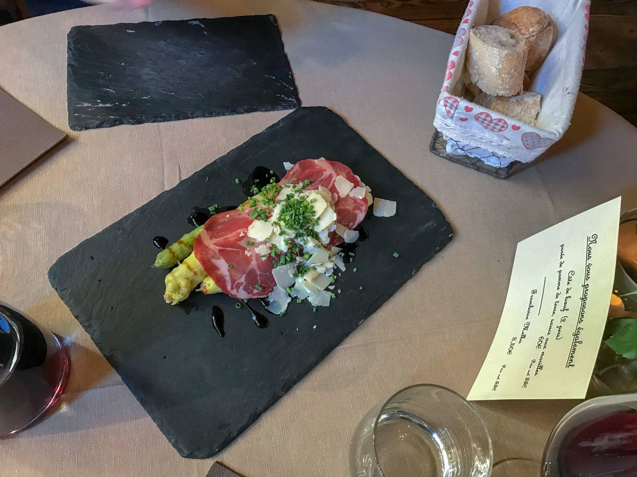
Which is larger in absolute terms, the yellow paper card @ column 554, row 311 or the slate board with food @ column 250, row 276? The slate board with food
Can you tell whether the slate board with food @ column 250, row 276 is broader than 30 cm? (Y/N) N
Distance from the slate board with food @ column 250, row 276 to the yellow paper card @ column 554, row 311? 23.1 cm
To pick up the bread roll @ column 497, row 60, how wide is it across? 6.0 cm
